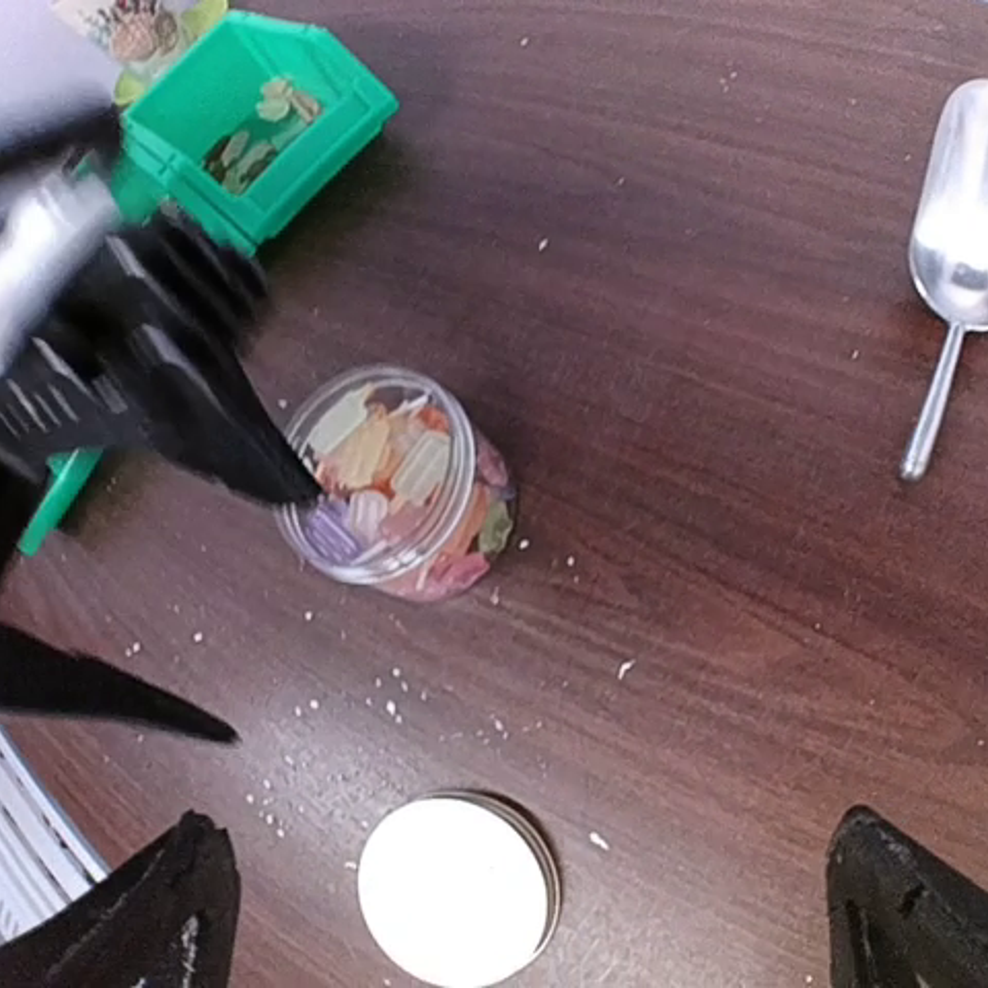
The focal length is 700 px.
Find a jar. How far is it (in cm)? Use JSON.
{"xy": [412, 519], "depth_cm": 25.4}
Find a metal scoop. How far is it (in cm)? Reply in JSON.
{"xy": [980, 245], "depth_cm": 22.0}
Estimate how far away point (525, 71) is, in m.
0.383
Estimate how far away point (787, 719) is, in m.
0.237
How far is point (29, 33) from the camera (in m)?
0.510
